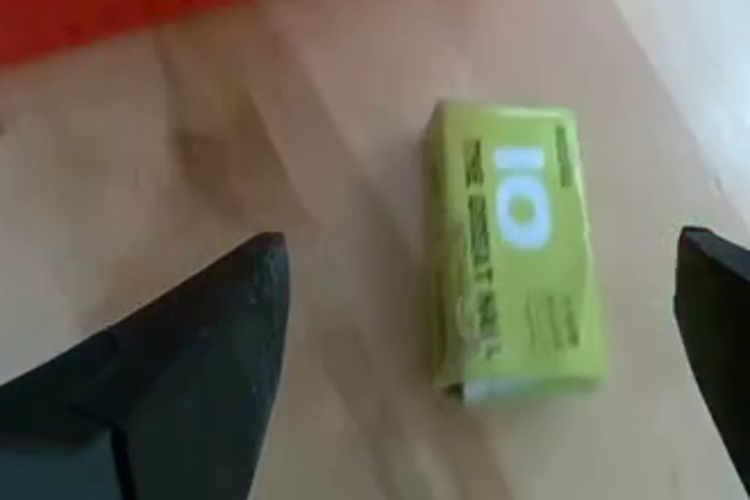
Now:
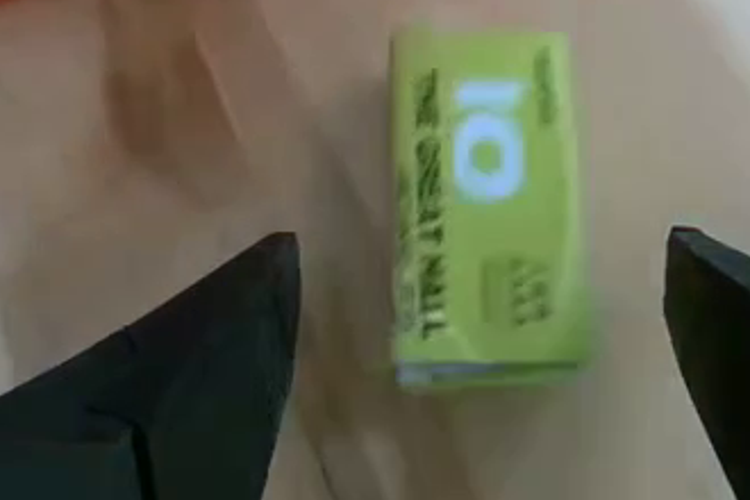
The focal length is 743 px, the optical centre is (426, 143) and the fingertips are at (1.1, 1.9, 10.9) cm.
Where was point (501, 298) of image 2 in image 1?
[541, 327]
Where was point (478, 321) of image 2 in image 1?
[526, 346]
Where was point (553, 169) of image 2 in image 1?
[574, 223]
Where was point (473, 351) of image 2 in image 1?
[523, 370]
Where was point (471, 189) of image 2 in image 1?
[511, 238]
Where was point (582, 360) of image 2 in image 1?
[601, 378]
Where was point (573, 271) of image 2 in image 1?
[594, 305]
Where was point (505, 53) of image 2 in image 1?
[530, 125]
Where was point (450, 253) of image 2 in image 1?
[499, 290]
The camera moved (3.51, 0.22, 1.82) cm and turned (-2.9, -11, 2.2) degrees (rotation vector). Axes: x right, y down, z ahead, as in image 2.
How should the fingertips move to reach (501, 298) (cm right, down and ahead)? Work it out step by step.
In image 1: (541, 327)
Lens distortion: small
Corrected for the turn = (541, 327) rotated by (2.9, 11, -2.2) degrees = (698, 288)
Parallax in x = 698 - 501 = 197 px
Pixels from centre = 698 - 426 = 272 px
Depth = (focal length · move right - pixels from centre · move ahead) / parallax = (743 · 3.51 - 272 · 1.82) / 197 = (2607.93 - 495.04) / 197 = 2112.89 / 197 = 10.7 cm
Right of the camera = (x - centre x) · depth / focal length = (501 - 426) · 10.7 / 743 = 1.1 cm
Down from the camera = (y - centre y) · depth / focal length = (298 - 143) · 10.7 / 743 = 2.2 cm
From the fingertips = (right, down, depth) - fingertips = (1.1, 2.2, 10.7) - (1.1, 1.9, 10.9) = (0.0, 0.3, -0.2) cm
Between the fingers? yes
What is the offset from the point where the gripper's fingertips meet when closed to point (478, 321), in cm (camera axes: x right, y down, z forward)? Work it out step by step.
In image 1: (526, 346)
Lens distortion: small
Corrected for the turn = (526, 346) rotated by (2.9, 11, -2.2) degrees = (682, 308)
Parallax in x = 682 - 478 = 204 px
Pixels from centre = 682 - 426 = 256 px
Depth = (focal length · move right - pixels from centre · move ahead) / parallax = (743 · 3.51 - 256 · 1.82) / 204 = (2607.93 - 465.92) / 204 = 2142.01 / 204 = 10.5 cm
Right of the camera = (x - centre x) · depth / focal length = (478 - 426) · 10.5 / 743 = 0.7 cm
Down from the camera = (y - centre y) · depth / focal length = (321 - 143) · 10.5 / 743 = 2.5 cm
From the fingertips = (right, down, depth) - fingertips = (0.7, 2.5, 10.5) - (1.1, 1.9, 10.9) = (-0.4, 0.6, -0.4) cm
Between the fingers? yes
